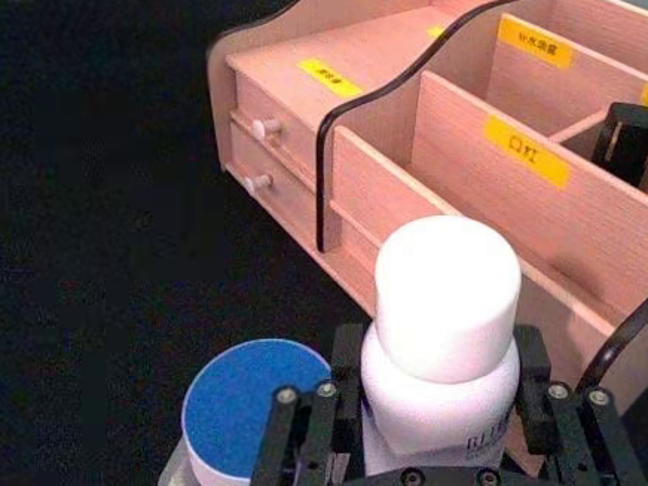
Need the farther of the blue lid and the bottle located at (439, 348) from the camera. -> The farther one is the blue lid.
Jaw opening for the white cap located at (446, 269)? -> 3.0 cm or so.
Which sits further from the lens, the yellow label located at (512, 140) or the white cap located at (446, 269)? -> The yellow label is deeper.
